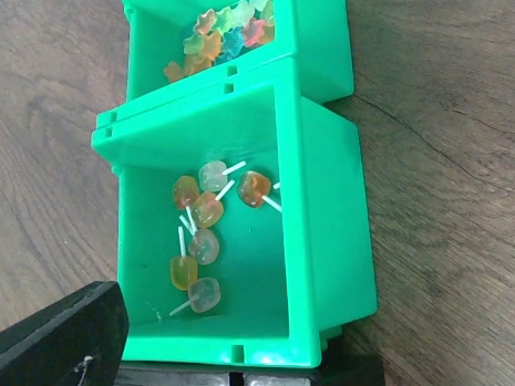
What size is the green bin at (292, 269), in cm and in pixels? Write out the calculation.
Physical span: about 12.1 cm
Edge pixels: (216, 83), (258, 365)
Span in the image = sqrt((258 - 216)^2 + (365 - 83)^2) = 285 px
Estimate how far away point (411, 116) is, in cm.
23.3
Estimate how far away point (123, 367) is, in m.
0.195
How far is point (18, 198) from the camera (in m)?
0.446
